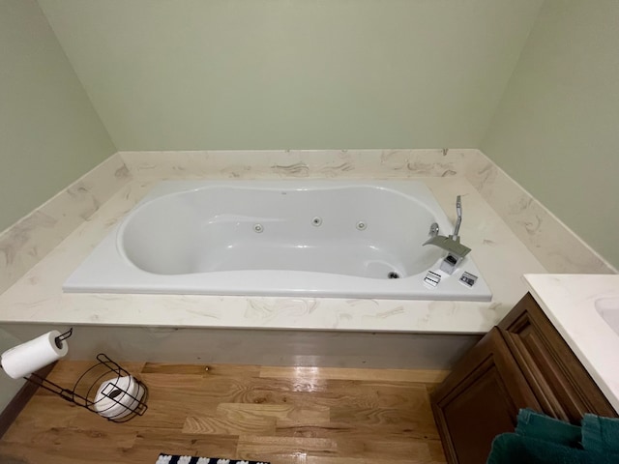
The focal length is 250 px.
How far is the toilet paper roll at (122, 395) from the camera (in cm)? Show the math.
Edges: (93, 399), (144, 399)
Physical size ≈ 19.3 cm
Size in the image = 144 - 93 = 51 px
Depth = focal length * physical size / size in the image = 250 * 19.3 / 51 = 94.6 cm
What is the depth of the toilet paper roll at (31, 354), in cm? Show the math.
Edges: (0, 365), (71, 334)
Physical size ≈ 21.6 cm
Size in the image = sqrt((71 - 0)^2 + (365 - 334)^2) = 77 px
Depth = focal length * physical size / size in the image = 250 * 21.6 / 77 = 70.1 cm
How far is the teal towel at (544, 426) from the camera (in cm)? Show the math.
Edges: (516, 421), (581, 436)
Physical size ≈ 11.7 cm
Size in the image = sqrt((581 - 516)^2 + (436 - 421)^2) = 67 px
Depth = focal length * physical size / size in the image = 250 * 11.7 / 67 = 43.7 cm
